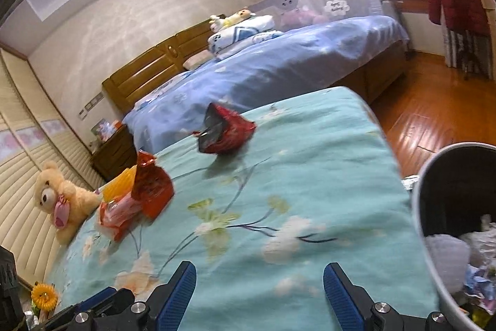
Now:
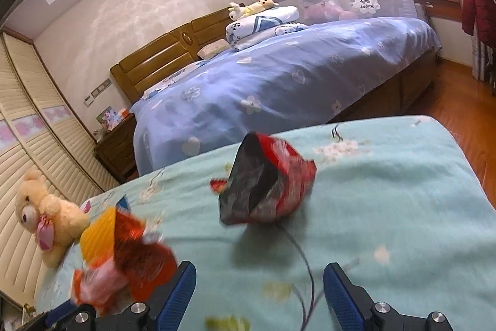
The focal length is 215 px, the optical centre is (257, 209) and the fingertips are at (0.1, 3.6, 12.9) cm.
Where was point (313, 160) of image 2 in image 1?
[254, 122]
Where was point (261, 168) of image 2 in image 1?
[220, 124]
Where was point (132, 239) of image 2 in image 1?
[148, 163]
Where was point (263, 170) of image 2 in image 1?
[221, 125]
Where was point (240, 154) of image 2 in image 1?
[206, 116]
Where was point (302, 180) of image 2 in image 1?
[244, 130]
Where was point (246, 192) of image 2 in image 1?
[214, 139]
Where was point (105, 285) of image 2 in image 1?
[123, 210]
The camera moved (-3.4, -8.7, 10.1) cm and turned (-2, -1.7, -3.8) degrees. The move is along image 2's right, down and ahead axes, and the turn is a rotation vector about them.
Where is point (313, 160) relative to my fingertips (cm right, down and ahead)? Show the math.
In image 1: (254, 122)
Lens distortion: small
Without the rotation = (254, 122) rotated by (2, 1.7, 3.8) degrees = (266, 113)
Parallax in x = 266 - 313 = -47 px
Pixels from centre = 266 - 257 = 9 px
Depth = (focal length · move right - pixels from centre · move ahead) / parallax = (215 · (-3.4) - 9 · 10.1) / (-47) = (-731 - 90.9) / (-47) = -821.9 / (-47) = 17.5 cm
Right of the camera ≈ 4.7 cm
Down from the camera ≈ -4.1 cm
From the fingertips = (right, down, depth) - fingertips = (4.7, -4.1, 17.5) - (0.1, 3.6, 12.9) = (4.6, -7.7, 4.6) cm
Between the fingers? no
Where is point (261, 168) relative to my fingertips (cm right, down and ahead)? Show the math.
In image 1: (220, 124)
Lens distortion: too large to triangulate
Estimated depth ≈ 11.6 cm
Right of the camera = (x - centre x) · depth / focal length = (261 - 257) · 11.6 / 215 = 0.2 cm
Down from the camera = (y - centre y) · depth / focal length = (168 - 209) · 11.6 / 215 = -2.2 cm
From the fingertips = (right, down, depth) - fingertips = (0.2, -2.2, 11.6) - (0.1, 3.6, 12.9) = (0.1, -5.8, -1.3) cm
Between the fingers? no
